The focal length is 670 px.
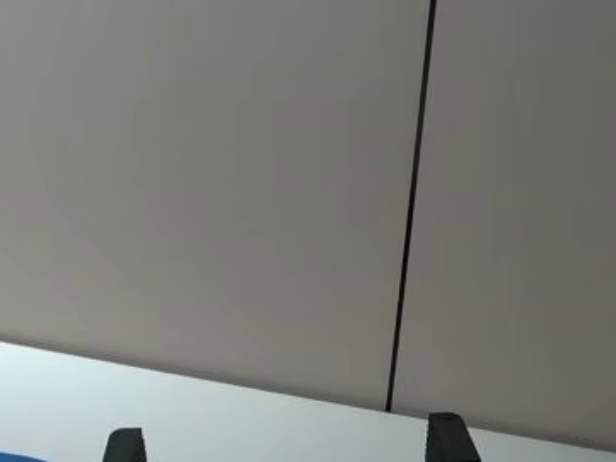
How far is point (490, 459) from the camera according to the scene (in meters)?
0.510

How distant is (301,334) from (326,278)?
0.058 metres

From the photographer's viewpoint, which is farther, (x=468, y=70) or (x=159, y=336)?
(x=159, y=336)

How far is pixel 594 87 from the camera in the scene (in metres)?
0.457

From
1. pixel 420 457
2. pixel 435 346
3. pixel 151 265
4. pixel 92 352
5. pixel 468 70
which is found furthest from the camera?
pixel 92 352

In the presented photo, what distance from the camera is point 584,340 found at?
1.679 feet

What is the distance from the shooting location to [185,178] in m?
0.548

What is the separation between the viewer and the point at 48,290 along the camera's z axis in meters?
0.612

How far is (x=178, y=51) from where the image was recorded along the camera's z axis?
0.516 meters

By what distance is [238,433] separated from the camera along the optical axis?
0.524 meters

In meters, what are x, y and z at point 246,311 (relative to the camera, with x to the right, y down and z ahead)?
(-0.053, 0.069, 0.573)

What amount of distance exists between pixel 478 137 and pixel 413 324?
0.156 m

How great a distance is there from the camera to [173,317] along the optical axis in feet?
1.944

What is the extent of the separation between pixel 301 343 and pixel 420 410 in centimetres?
11.5

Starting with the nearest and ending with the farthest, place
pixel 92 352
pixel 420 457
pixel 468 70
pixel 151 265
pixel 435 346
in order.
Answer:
pixel 468 70 < pixel 420 457 < pixel 435 346 < pixel 151 265 < pixel 92 352

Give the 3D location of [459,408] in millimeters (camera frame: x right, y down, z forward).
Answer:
(125, 147, 555)

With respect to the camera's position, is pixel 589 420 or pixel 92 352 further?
pixel 92 352

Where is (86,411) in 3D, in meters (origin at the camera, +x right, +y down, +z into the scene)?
(-0.184, 0.150, 0.538)

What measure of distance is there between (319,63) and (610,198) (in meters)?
0.223

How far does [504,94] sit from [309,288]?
0.209 meters

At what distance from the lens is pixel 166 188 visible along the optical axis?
55.4 cm

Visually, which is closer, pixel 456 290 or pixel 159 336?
pixel 456 290

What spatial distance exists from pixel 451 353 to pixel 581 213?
5.76 inches
